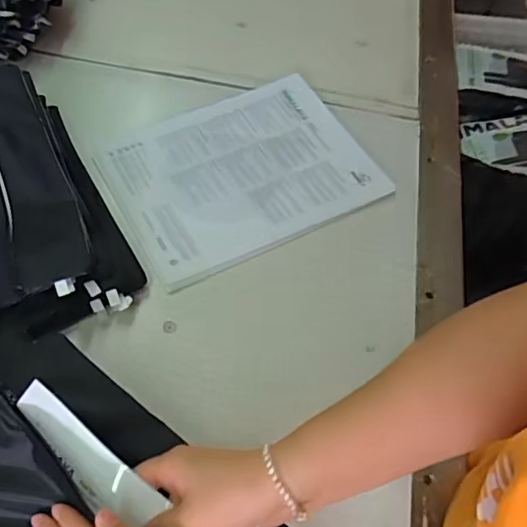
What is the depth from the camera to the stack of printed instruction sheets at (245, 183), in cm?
63.9
